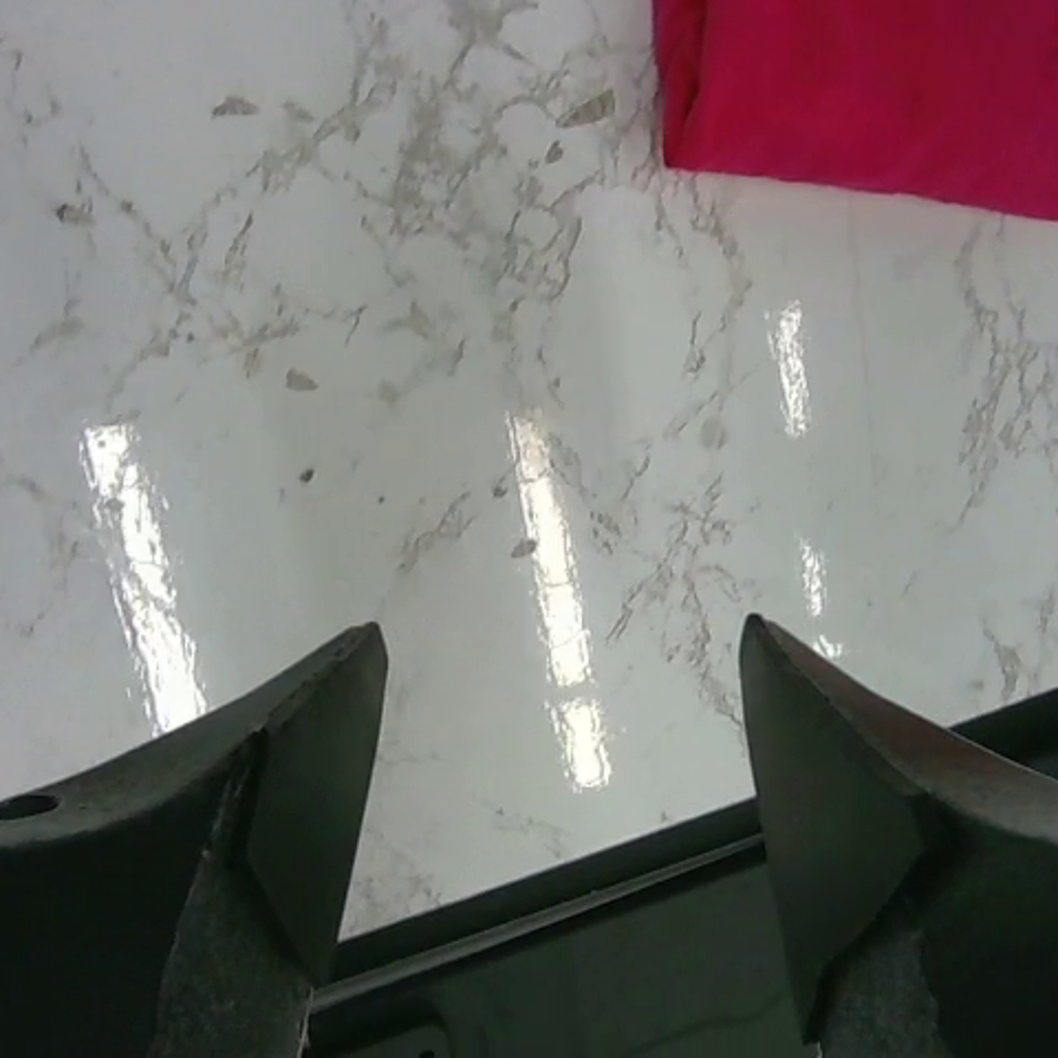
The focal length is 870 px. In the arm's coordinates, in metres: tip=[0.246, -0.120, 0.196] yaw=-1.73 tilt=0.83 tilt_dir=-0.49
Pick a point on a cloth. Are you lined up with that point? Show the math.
Cloth: at (992, 104)
Going straight down, the gripper lands at: (402, 532)
Offset right in the picture ≈ 0.239 m
Offset up in the picture ≈ 0.169 m
Picture right, in the arm's axes = (cos(yaw), sin(yaw)) = (cos(-1.73), sin(-1.73)) = (-0.159, -0.987)
Picture up, in the arm's axes = (-sin(yaw), cos(yaw)) = (0.987, -0.159)
Move = offset right * picture right + offset up * picture up = 0.239 * (-0.159, -0.987) + 0.169 * (0.987, -0.159) = (0.129, -0.263) m
Target = tip + move = (0.246, -0.120) + (0.129, -0.263) = (0.375, -0.383) m
Length of the move = sqrt(0.129^2 + (-0.263)^2) = 0.293 m
Lined up (within 0.02 m)? 0.293 >= 0.02, so no
